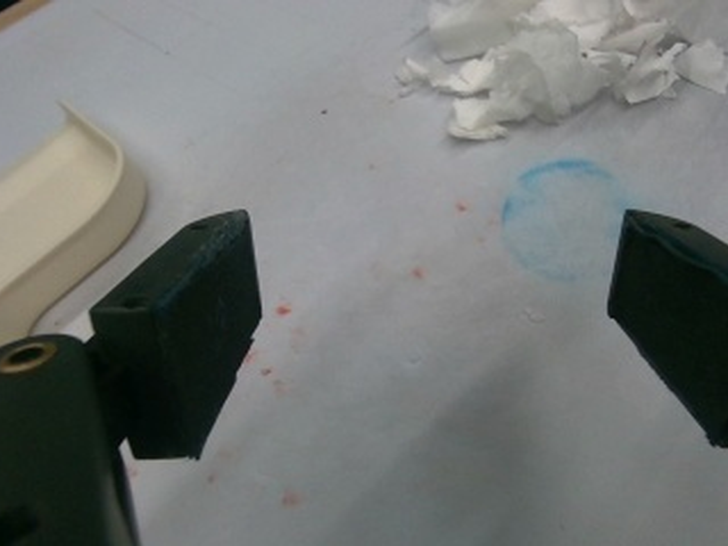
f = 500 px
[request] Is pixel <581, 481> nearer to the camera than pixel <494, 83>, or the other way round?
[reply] I'd say pixel <581, 481>.
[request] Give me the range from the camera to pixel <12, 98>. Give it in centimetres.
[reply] That's 29.7 cm.
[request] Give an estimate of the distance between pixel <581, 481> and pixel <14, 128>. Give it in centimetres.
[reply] My estimate is 31.4 cm.
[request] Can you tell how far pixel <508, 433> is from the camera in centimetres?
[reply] Depth: 12.5 cm.
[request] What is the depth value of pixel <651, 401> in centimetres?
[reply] Close to 11.9 cm.
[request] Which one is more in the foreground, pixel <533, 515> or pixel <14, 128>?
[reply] Pixel <533, 515> is nearer.
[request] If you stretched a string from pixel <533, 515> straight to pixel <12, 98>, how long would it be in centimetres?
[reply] Close to 33.8 cm.
